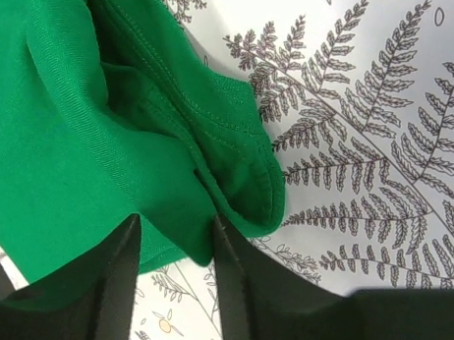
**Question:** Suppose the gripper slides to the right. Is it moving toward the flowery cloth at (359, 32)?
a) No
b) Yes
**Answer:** b)

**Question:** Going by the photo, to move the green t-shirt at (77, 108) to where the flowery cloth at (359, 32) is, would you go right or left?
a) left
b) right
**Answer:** b)

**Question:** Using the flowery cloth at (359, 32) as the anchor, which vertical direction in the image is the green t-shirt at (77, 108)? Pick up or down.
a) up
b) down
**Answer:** b)

